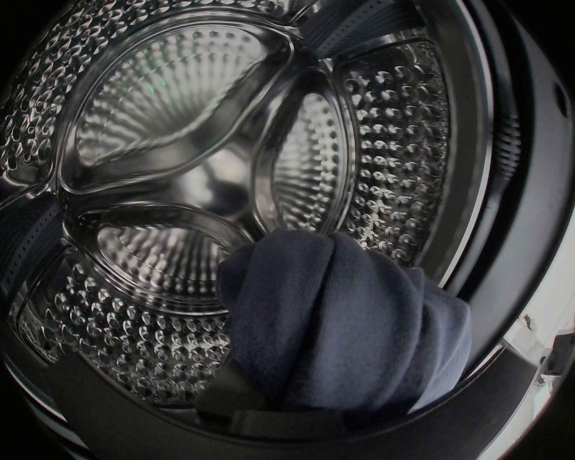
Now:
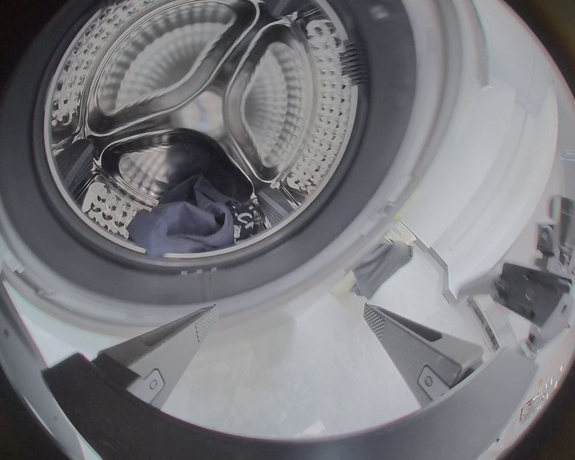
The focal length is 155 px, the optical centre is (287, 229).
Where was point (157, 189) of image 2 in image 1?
[147, 278]
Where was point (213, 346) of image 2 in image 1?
out of view
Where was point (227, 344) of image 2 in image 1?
out of view
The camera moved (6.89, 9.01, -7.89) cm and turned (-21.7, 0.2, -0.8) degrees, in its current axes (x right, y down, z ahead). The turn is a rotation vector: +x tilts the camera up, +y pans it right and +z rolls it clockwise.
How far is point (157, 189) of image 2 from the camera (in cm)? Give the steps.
Match in image 1: (147, 278)
Lens distortion: too large to triangulate
Depth by eye ≈ 28.0 cm
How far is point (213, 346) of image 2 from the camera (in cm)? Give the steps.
Match in image 1: out of view, so can't triangulate
Depth by eye ≈ 33.2 cm
